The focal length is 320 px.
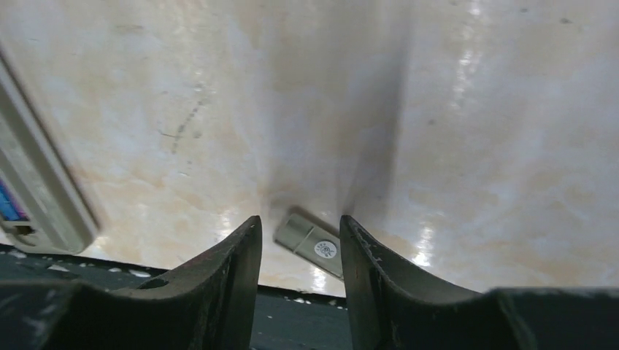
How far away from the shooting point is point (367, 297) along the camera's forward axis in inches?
3.17

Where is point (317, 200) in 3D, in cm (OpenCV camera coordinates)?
(0.4, 1.1, 14.7)

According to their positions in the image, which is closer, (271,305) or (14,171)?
(14,171)

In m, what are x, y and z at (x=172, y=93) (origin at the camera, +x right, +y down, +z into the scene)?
(-0.058, -0.035, 0.132)

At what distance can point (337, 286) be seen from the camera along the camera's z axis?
0.570 ft

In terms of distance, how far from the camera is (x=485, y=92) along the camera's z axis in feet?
0.361

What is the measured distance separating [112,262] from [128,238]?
1.27 inches

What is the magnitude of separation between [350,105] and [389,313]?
0.266 feet

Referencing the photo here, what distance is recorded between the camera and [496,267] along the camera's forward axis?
0.147 meters

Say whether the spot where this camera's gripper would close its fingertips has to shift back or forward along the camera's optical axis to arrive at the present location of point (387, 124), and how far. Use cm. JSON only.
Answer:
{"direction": "back", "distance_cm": 2.7}

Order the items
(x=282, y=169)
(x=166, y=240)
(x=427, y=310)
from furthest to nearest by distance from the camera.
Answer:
(x=166, y=240) → (x=282, y=169) → (x=427, y=310)

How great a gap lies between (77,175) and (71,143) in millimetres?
20

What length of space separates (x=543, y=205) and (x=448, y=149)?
4.7 cm

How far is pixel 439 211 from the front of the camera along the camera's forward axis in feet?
0.452

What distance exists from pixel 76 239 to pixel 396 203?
6.69 inches

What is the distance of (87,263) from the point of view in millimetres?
207

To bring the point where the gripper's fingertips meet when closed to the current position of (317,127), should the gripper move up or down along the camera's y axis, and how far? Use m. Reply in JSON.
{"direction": "up", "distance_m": 0.041}

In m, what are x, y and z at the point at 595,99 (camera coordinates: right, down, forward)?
(0.096, -0.026, 0.105)

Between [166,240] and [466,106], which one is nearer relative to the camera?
[466,106]

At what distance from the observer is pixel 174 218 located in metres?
0.170

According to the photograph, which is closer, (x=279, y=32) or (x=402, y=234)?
(x=279, y=32)

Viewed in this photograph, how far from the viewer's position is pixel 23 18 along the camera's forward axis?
0.127 meters

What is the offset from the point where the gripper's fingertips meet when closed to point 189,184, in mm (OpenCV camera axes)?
(-56, -17, 7)

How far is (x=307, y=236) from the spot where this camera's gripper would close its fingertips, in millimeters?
14

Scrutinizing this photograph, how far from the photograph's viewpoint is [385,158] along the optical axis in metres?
0.130

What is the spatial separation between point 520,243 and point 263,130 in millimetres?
124

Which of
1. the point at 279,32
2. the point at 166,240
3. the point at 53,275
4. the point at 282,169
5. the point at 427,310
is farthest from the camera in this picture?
the point at 53,275
